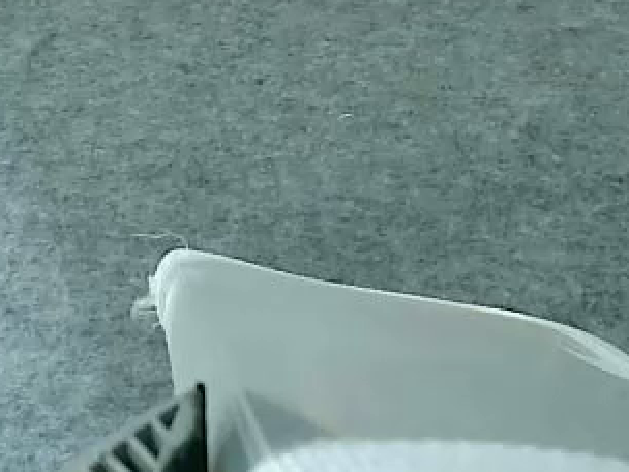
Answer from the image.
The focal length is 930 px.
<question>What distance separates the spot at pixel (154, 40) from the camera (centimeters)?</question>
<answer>43.9 centimeters</answer>
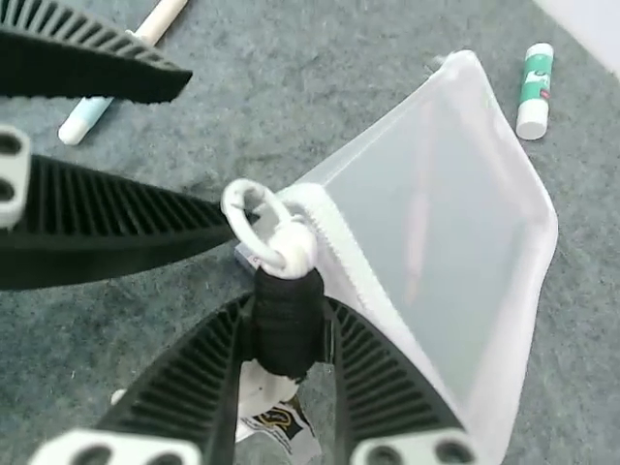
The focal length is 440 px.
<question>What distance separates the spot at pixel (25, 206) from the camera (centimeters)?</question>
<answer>9.9 centimeters</answer>
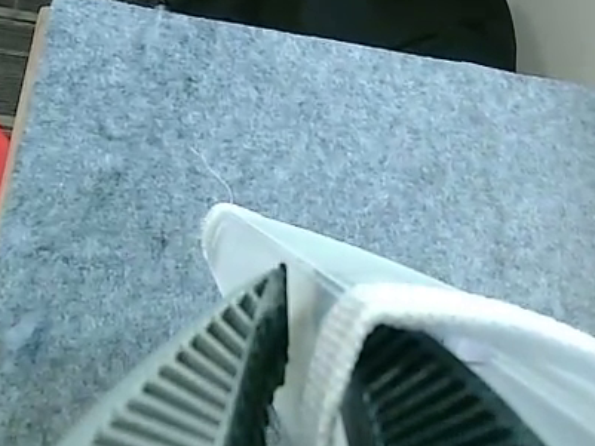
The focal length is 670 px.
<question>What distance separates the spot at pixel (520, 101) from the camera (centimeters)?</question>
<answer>51.9 centimeters</answer>
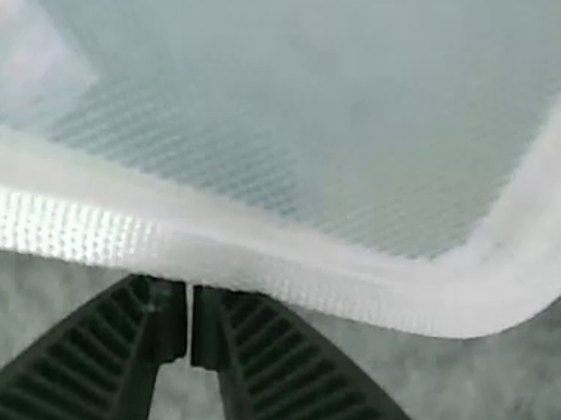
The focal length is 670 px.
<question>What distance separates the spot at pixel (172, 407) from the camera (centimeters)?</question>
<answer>14.8 centimeters</answer>
